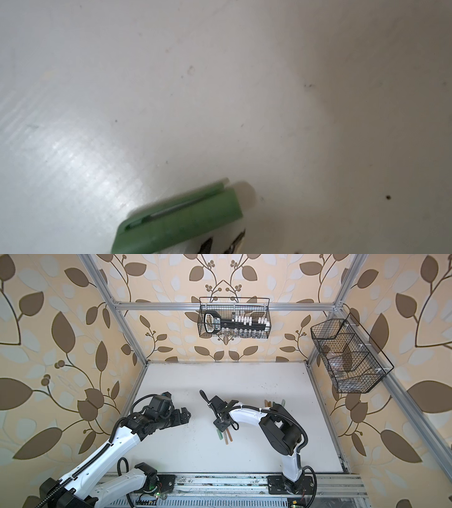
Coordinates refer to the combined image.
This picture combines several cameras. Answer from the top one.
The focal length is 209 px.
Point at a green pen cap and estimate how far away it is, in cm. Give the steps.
Position in the image: (179, 223)
Endpoints: (112, 244), (236, 196)
Size in pixels = sqrt((236 - 112)^2 + (244 - 196)^2) = 133 px
Real size: about 5.8 cm
Depth = focal length * real size / size in pixels = 209 * 5.8 / 133 = 9.1 cm
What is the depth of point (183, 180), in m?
0.096
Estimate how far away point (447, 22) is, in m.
0.099
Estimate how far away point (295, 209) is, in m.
0.105
